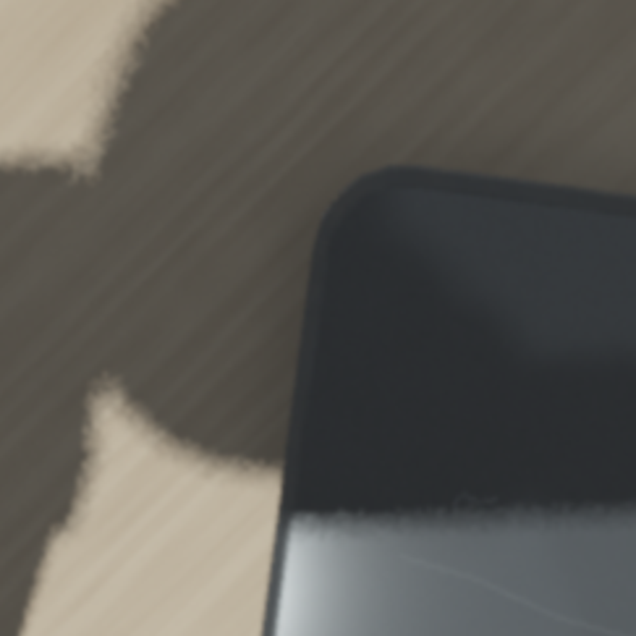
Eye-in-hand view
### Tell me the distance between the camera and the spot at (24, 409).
Approximately 17.6 centimetres.

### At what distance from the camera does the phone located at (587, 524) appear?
It's roughly 16.8 centimetres from the lens.

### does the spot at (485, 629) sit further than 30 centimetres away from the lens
no

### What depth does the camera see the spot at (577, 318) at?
Looks like 16.3 centimetres.

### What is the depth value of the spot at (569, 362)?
16.4 centimetres.

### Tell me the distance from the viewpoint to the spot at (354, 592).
I'd say 17.0 centimetres.

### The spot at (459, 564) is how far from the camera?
Approximately 16.9 centimetres.

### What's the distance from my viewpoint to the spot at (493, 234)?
It's roughly 16.1 centimetres from the lens.

